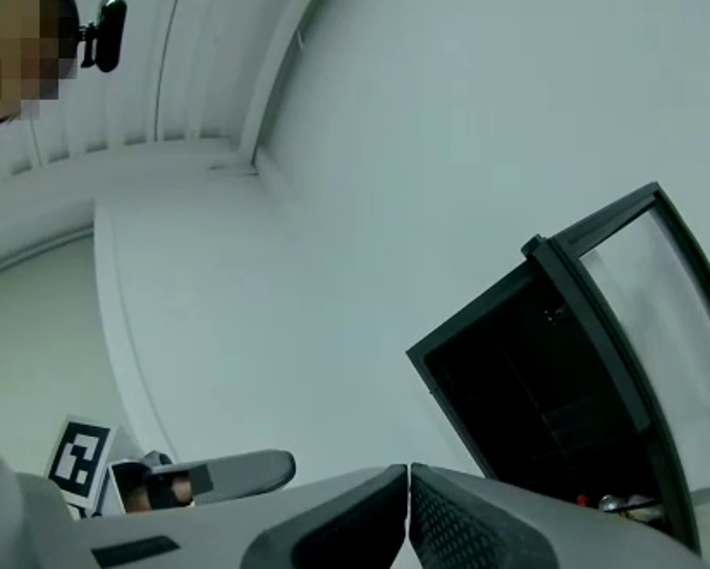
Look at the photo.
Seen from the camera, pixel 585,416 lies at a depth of 454 mm.
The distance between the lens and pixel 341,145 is 1137 mm.
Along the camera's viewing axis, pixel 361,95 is 1007 mm out.
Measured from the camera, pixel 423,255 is 887 mm away.
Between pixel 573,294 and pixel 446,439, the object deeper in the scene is pixel 446,439.
